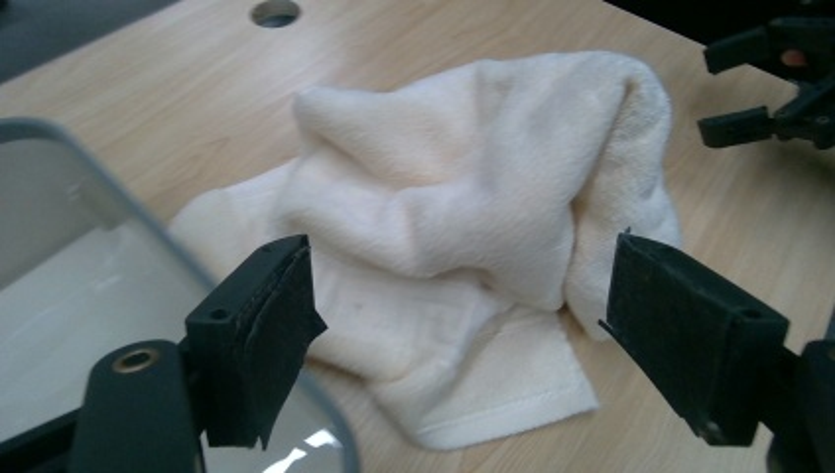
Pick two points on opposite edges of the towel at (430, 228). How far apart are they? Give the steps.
Actual size ≈ 19.9 cm
Endpoints: (407, 88), (466, 446)
Size in pixels = √((466 - 407)² + (446 - 88)²) = 363 px
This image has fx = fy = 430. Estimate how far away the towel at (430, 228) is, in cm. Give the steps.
Depth = focal length × actual size / size in pixels = 430 × 19.9 / 363 = 23.6 cm
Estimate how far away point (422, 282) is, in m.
0.260
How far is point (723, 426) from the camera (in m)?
0.069
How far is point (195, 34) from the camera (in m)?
0.397
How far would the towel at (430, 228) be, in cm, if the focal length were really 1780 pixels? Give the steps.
Depth = focal length × actual size / size in pixels = 1780 × 19.9 / 363 = 97.6 cm
